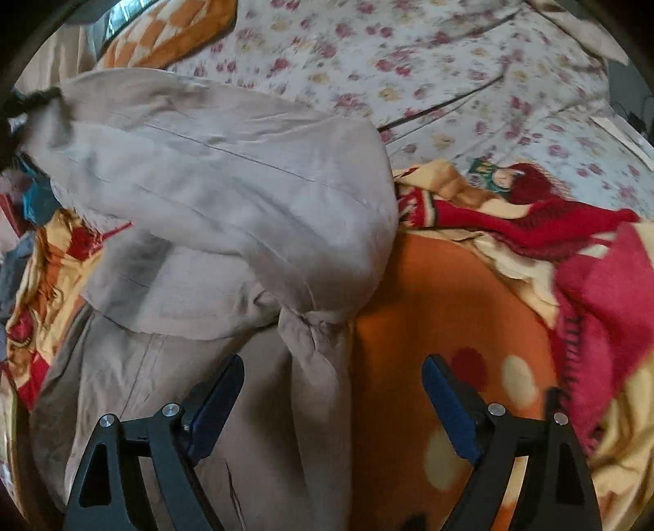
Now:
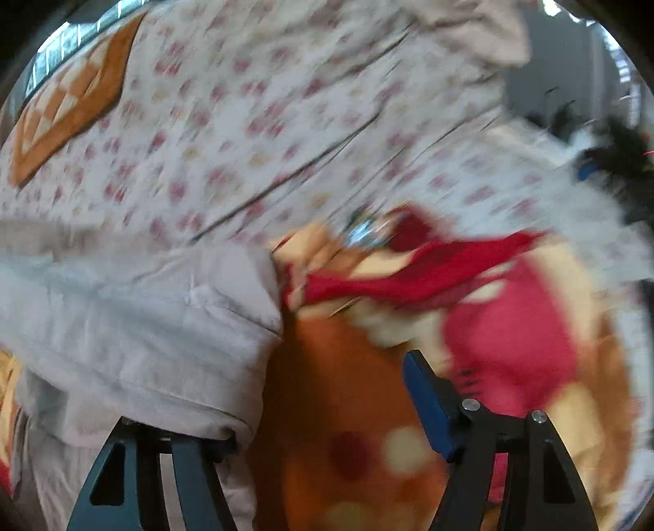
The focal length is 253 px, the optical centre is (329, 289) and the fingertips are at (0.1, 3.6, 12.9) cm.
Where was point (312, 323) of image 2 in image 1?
[437, 245]
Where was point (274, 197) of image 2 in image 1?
[403, 130]
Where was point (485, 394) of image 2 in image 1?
[583, 343]
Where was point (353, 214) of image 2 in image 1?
[476, 161]
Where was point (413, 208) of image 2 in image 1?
[533, 167]
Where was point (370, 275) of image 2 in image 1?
[494, 215]
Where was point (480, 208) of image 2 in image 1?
[590, 182]
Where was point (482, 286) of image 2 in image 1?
[594, 245]
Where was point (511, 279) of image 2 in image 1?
[619, 244]
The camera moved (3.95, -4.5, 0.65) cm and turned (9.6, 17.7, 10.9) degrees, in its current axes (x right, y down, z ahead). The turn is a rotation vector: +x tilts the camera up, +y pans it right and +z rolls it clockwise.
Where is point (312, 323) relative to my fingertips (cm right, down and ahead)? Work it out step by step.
In image 1: (437, 245)
Lens distortion: too large to triangulate
Depth by eye ≈ 22.4 cm
Right of the camera = (x - centre x) * depth / focal length = (312 - 329) * 22.4 / 253 = -1.5 cm
Down from the camera = (y - centre y) * depth / focal length = (323 - 289) * 22.4 / 253 = 3.0 cm
From the fingertips = (right, down, depth) - fingertips = (-1.5, 3.0, 22.4) - (0.1, 3.6, 12.9) = (-1.6, -0.6, 9.5) cm
Is that point where the fingertips would close? no
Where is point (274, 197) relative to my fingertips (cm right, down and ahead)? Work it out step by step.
In image 1: (403, 130)
Lens distortion: too large to triangulate
Depth by eye ≈ 31.2 cm
Right of the camera ≈ -7.2 cm
Down from the camera ≈ -12.0 cm
From the fingertips = (right, down, depth) - fingertips = (-7.2, -12.0, 31.2) - (0.1, 3.6, 12.9) = (-7.3, -15.6, 18.3) cm
Is that point where the fingertips would close? no
